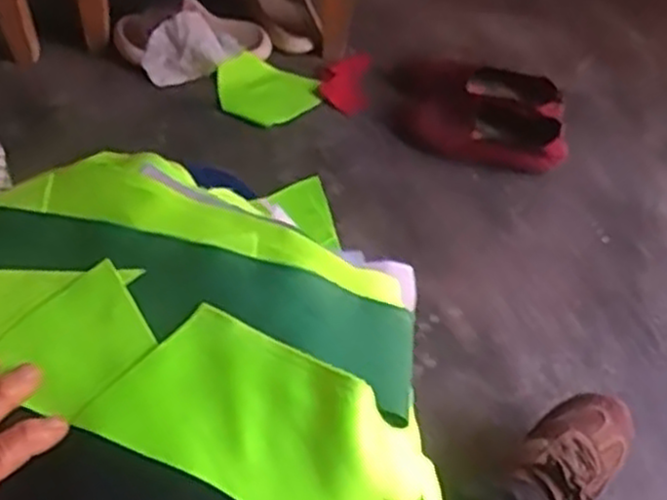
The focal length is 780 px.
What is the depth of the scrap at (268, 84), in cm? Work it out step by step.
Opposite edges: (219, 65), (318, 105)
Real span ≈ 15.9 cm
Apparent span = √((318 − 219)² + (105 − 65)²) = 107 px
Depth = focal length × real span / apparent span = 780 × 15.9 / 107 = 115.9 cm
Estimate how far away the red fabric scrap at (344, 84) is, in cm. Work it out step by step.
Opposite edges: (352, 54), (352, 115)
Real span ≈ 9.0 cm
Apparent span = 115 − 54 = 61 px
Depth = focal length × real span / apparent span = 780 × 9.0 / 61 = 115.1 cm
